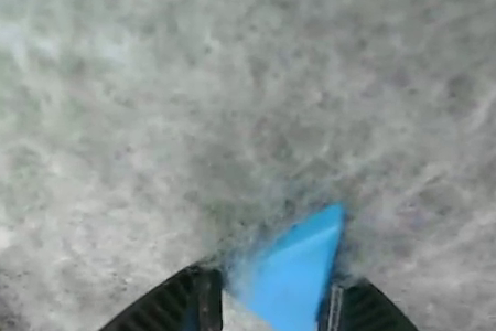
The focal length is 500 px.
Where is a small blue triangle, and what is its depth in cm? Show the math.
Pixel: (289, 275)
Edge pixels: (246, 261), (329, 281)
Span in the image = sqrt((329 - 246)^2 + (281 - 261)^2) = 85 px
Real span: about 2.0 cm
Distance from the camera = focal length * real span / span in the image = 500 * 2.0 / 85 = 11.8 cm
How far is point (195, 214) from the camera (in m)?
0.110
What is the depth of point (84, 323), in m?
0.137
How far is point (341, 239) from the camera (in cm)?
11.1
